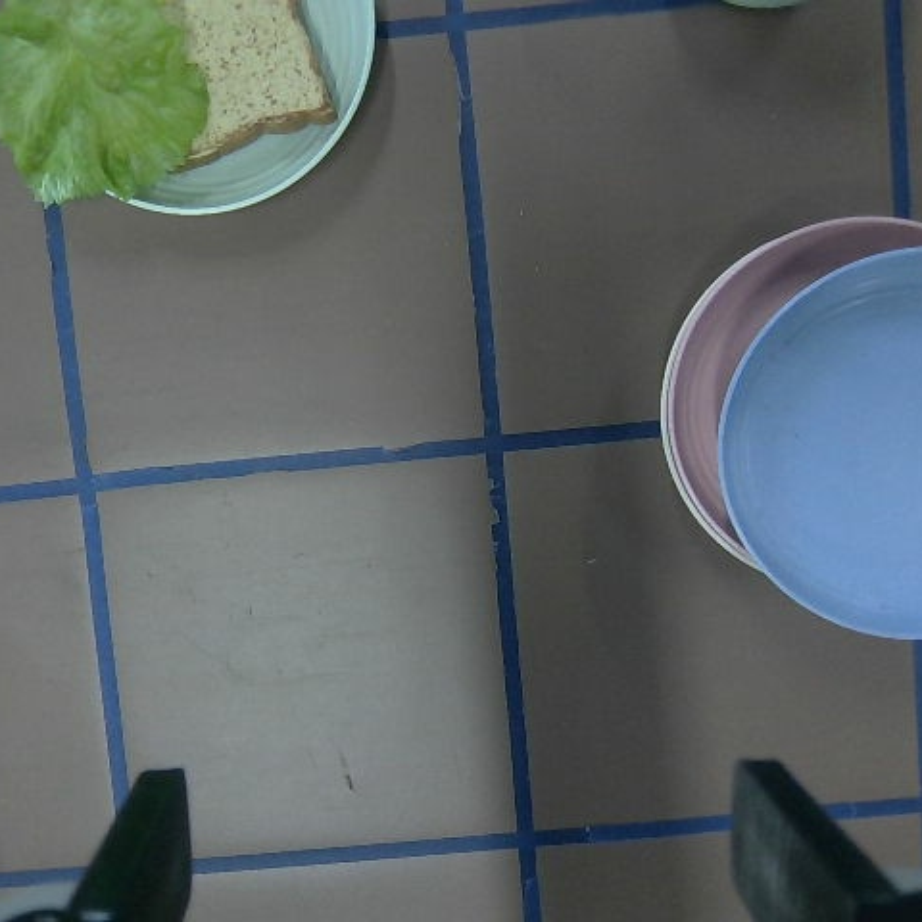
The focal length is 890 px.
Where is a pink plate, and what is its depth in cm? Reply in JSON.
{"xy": [750, 292], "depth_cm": 49.4}
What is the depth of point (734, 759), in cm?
53.3
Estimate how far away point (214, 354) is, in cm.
52.2
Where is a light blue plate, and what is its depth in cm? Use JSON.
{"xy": [855, 436], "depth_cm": 51.1}
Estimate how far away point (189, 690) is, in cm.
53.7
